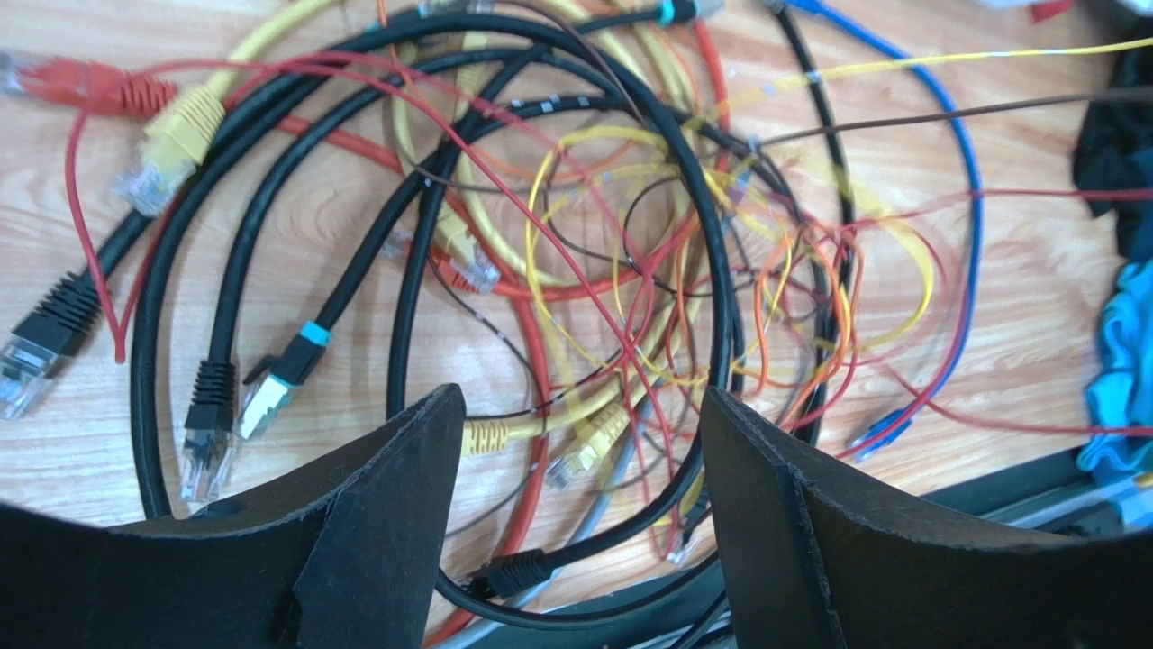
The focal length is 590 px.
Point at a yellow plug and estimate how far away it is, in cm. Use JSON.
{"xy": [598, 431], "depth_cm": 24.8}
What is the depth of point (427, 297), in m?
0.228
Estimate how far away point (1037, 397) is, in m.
0.449
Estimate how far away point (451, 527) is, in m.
0.228
